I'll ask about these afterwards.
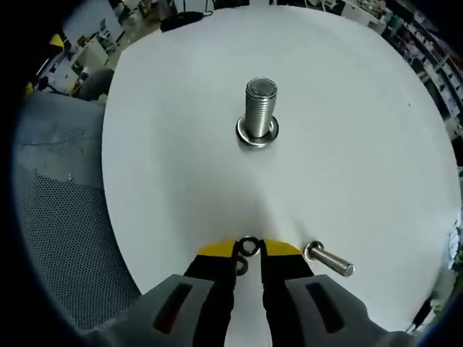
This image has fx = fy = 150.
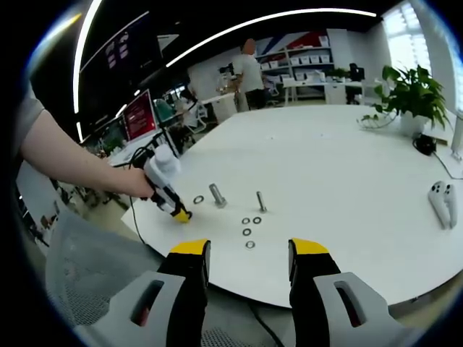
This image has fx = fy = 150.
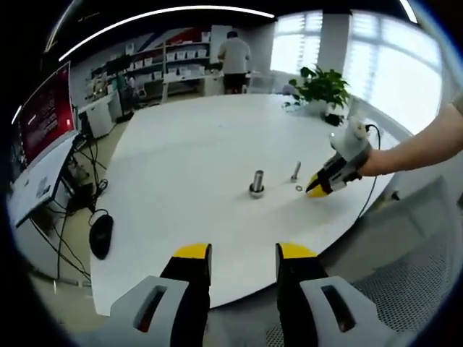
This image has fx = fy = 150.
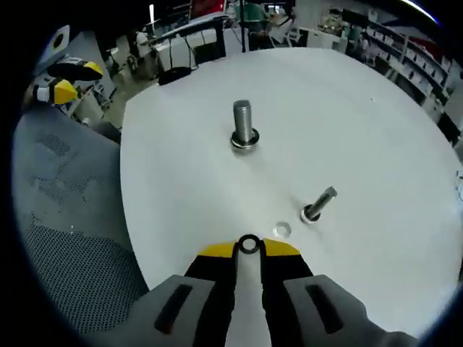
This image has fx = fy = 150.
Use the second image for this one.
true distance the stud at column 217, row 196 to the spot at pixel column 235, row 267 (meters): 0.182
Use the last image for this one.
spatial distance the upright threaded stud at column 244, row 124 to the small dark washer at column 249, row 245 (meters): 0.123
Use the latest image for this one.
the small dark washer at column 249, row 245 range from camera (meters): 0.121
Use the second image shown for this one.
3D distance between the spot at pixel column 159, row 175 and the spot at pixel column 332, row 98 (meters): 2.897
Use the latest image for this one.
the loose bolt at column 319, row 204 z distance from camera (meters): 0.113
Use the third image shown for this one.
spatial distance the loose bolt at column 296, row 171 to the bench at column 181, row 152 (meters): 0.362
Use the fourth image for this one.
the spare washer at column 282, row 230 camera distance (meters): 0.143
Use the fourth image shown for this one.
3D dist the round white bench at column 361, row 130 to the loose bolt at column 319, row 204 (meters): 0.211
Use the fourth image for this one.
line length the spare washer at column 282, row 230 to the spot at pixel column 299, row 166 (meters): 0.082
